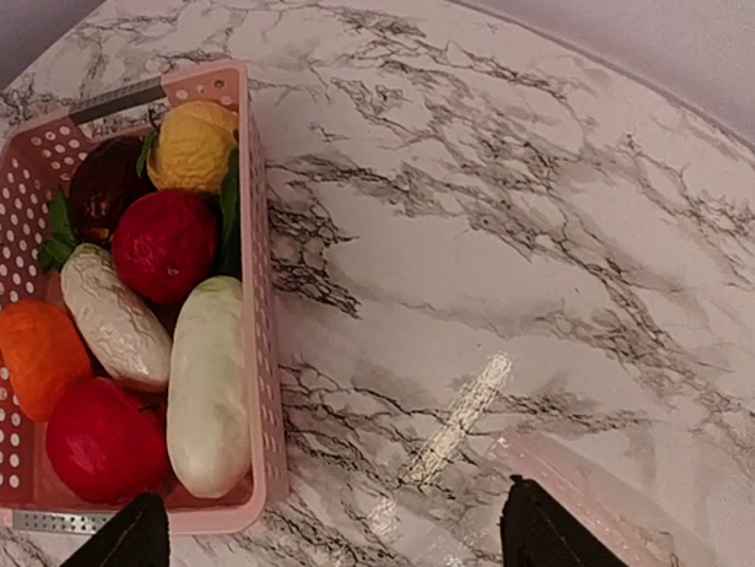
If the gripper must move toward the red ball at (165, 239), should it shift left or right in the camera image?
left
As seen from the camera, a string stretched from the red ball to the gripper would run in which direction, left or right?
right
